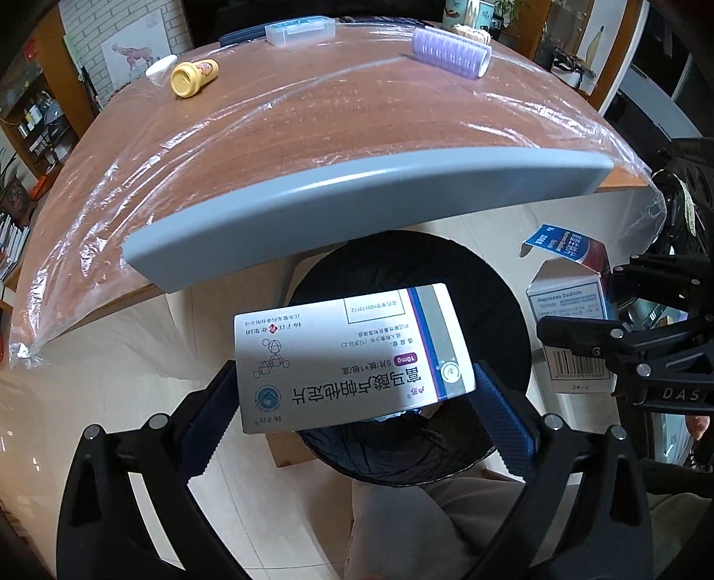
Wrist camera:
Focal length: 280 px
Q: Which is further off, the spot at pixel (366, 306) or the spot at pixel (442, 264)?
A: It would be the spot at pixel (442, 264).
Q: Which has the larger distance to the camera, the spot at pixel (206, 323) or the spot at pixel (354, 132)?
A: It's the spot at pixel (206, 323).
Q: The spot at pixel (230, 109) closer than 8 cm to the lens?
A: No
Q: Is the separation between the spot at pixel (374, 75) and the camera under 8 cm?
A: No
